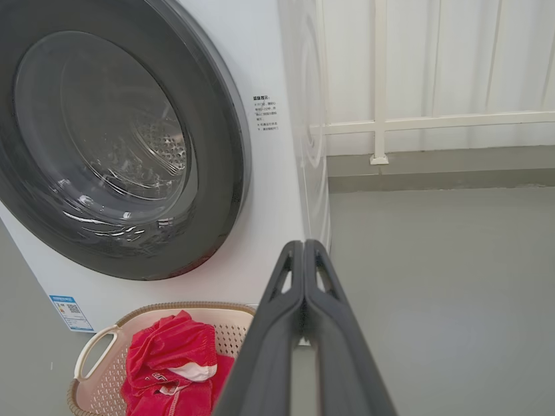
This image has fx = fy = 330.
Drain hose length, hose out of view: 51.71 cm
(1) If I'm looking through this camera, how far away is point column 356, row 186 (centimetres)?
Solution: 120.0 cm
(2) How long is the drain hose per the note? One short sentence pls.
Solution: The drain hose is 51.71 cm long.
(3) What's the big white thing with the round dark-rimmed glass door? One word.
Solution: Washer
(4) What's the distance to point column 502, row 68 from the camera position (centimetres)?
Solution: 108.0 cm
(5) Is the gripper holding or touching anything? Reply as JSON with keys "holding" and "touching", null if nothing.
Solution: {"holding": null, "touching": null}
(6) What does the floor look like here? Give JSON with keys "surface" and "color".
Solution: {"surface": "smooth floor", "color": "grey"}
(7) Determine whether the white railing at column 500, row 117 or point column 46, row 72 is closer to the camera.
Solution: point column 46, row 72
